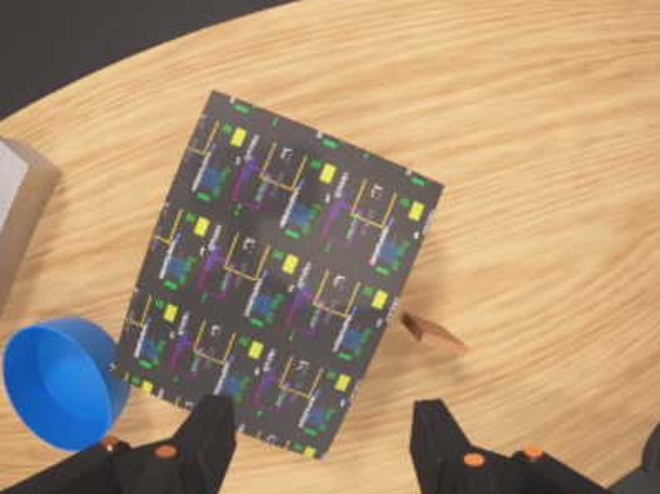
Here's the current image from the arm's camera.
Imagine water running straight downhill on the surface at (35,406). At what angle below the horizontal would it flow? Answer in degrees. 85
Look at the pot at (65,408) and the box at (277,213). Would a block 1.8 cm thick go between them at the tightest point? yep
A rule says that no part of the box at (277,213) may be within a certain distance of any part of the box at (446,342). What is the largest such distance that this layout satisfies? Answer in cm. 3.1
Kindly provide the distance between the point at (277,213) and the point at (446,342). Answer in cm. 13.5
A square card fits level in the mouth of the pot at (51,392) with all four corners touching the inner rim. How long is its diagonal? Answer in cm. 10.3
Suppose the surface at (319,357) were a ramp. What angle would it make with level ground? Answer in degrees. 0
